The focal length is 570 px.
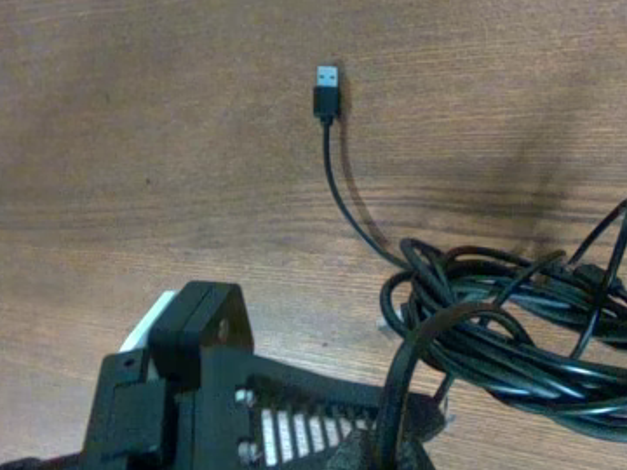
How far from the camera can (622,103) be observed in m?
0.248

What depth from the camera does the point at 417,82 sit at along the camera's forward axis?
1.009 ft

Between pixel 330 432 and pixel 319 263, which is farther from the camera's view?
pixel 319 263

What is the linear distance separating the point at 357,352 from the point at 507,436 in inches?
3.63

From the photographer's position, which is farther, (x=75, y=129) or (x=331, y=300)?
(x=75, y=129)

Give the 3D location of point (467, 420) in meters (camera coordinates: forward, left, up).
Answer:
(0.279, -0.079, -0.095)

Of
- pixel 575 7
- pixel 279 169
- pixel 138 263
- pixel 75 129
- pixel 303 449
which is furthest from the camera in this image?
pixel 75 129

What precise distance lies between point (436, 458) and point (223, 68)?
0.902ft

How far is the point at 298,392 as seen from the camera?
179 mm

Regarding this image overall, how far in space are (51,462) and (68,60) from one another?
1.229ft

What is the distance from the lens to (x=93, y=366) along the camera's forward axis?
1.427ft

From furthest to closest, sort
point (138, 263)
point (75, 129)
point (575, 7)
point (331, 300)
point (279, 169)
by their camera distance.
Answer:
point (75, 129) > point (138, 263) > point (279, 169) > point (331, 300) > point (575, 7)

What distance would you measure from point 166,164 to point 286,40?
0.121 meters

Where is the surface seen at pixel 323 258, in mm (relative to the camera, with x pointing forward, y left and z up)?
(333, -7, -14)

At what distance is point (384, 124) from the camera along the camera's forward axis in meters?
0.317

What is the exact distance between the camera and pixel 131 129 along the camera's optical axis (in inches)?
16.90

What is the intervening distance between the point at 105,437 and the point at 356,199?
0.201 meters

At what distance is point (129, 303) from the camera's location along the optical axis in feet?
1.372

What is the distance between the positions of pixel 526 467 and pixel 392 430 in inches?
8.36

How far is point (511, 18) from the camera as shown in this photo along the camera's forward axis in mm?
281

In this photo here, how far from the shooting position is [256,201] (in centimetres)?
36.3

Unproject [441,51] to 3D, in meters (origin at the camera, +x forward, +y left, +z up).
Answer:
(0.301, -0.070, 0.099)

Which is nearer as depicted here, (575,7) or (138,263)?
(575,7)
